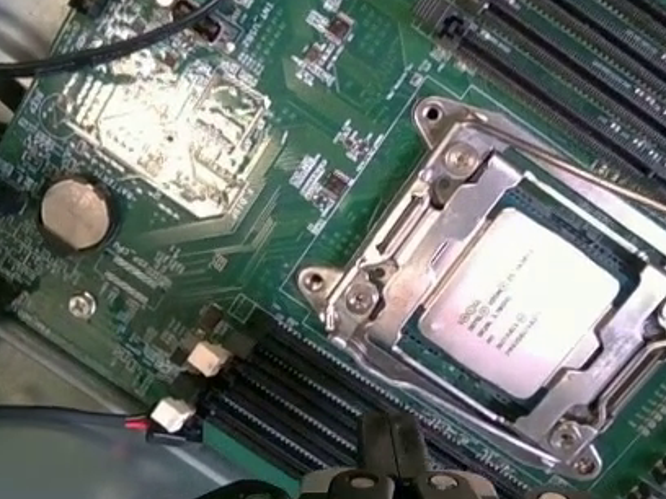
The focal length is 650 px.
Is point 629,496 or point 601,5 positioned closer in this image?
point 601,5

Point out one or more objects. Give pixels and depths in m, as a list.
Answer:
- chip (524, 309): 0.167 m
- green board (226, 134): 0.174 m

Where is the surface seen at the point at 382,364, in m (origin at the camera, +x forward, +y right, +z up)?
(0.179, 0.014, -0.032)

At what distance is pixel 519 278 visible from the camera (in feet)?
0.543

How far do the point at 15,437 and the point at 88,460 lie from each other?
0.020 meters

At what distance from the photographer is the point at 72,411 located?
0.173 meters

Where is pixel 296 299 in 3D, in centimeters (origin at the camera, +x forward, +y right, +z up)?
(18.3, -1.0, -1.4)

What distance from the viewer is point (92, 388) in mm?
190

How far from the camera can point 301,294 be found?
0.183m

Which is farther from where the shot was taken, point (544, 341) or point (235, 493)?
point (544, 341)

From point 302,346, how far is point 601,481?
0.310 ft

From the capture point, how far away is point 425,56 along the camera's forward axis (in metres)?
0.164

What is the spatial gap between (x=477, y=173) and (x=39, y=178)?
0.122 metres

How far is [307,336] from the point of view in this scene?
18.5 centimetres

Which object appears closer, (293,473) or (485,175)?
(485,175)

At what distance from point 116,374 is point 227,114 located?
8.6cm

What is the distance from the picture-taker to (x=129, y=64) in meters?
0.173

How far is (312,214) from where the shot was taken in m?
0.176
